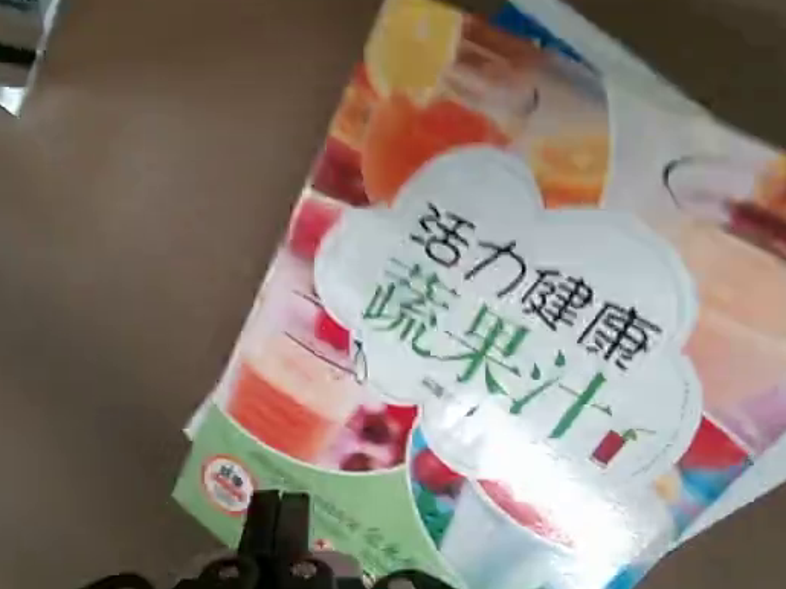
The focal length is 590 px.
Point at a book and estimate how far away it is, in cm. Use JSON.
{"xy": [519, 348], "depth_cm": 20.2}
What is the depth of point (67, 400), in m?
0.382
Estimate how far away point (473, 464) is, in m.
0.217
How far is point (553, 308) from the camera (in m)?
0.194
